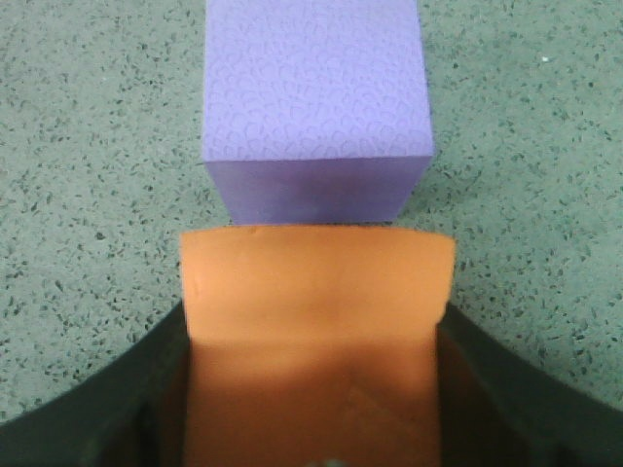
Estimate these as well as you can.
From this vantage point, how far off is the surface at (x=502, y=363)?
8.3 cm
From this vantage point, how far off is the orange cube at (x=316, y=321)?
8.9 cm
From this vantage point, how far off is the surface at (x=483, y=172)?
18.6 cm
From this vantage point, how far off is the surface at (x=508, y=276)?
17.3 cm
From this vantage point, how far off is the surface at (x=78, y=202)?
18.1 cm
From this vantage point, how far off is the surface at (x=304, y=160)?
12.3 cm
